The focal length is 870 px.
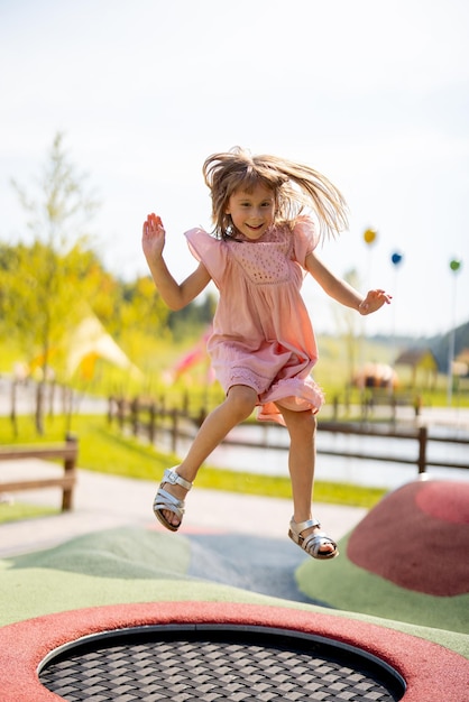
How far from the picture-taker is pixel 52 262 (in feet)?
62.8

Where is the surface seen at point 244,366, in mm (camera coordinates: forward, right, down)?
(3477, 38, 60)

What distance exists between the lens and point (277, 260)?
3.55 metres

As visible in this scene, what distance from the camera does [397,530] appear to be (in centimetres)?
721

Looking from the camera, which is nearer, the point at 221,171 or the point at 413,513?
the point at 221,171

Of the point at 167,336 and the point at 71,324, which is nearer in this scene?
the point at 71,324

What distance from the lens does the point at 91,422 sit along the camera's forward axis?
74.3ft

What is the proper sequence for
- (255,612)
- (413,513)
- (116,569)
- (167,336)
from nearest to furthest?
1. (255,612)
2. (116,569)
3. (413,513)
4. (167,336)

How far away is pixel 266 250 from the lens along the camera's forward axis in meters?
3.54

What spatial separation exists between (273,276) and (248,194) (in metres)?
0.35

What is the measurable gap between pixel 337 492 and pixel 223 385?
11489mm

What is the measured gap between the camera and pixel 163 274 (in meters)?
3.42

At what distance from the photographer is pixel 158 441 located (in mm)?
20750

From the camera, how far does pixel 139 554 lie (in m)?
7.59

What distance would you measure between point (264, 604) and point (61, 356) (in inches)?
684

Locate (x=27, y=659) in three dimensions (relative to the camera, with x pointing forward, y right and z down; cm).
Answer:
(395, -94, 140)

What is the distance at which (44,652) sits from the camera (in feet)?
13.4

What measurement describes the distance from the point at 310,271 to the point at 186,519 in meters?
8.03

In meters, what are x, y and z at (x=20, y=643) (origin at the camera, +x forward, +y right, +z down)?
(4.19, -1.03, 1.41)

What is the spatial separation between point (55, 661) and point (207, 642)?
80 centimetres

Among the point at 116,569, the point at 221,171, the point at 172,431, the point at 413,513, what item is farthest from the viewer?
the point at 172,431

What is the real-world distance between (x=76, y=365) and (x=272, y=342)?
2430 cm

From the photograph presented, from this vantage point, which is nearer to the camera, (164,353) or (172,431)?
(172,431)
